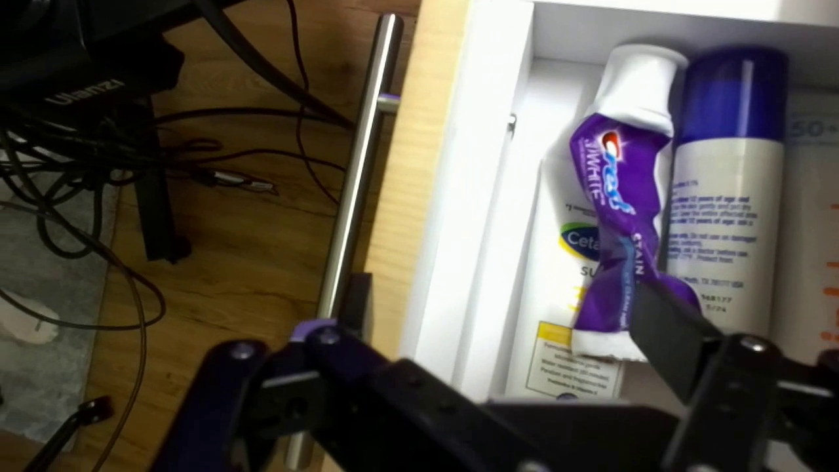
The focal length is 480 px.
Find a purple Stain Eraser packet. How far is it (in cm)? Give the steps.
Pixel: (621, 138)
Opposite edges: (633, 44), (635, 360)
Size in pixels = √((635 - 633)² + (360 - 44)²) = 316 px
Actual size ≈ 12.2 cm
Distance from the camera = focal length · actual size / size in pixels = 480 · 12.2 / 316 = 18.5 cm
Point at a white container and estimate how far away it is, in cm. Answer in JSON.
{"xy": [729, 155], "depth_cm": 17.2}
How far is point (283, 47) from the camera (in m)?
1.05
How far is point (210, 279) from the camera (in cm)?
109.9
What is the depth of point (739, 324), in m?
0.17
